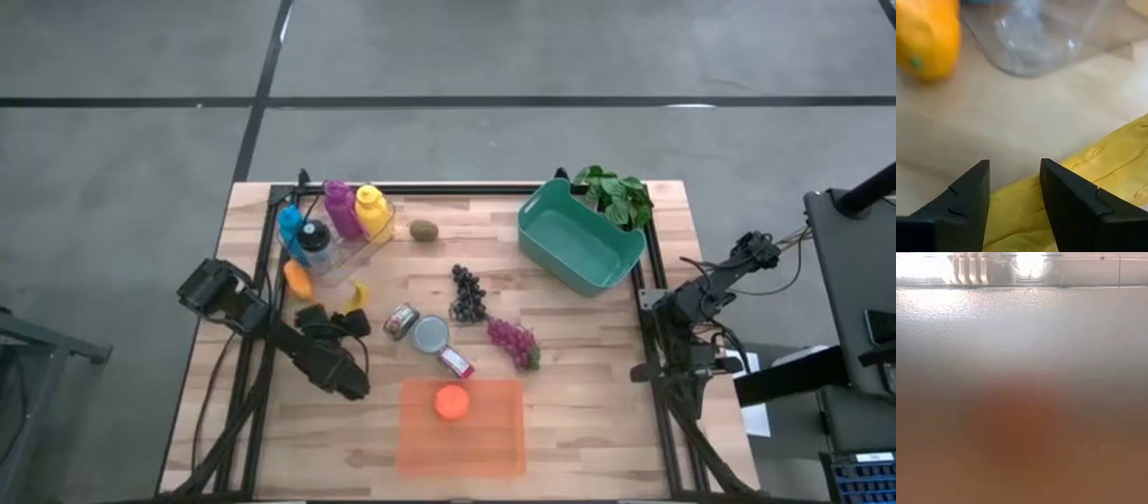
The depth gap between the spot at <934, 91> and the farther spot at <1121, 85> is 0.037 m.
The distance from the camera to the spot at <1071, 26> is 0.199 m.
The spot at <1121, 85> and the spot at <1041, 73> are 0.061 m apart.
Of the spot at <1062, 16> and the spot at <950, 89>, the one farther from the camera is the spot at <1062, 16>.
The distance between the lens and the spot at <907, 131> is 0.124 m.
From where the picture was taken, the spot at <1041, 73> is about 0.167 m away.
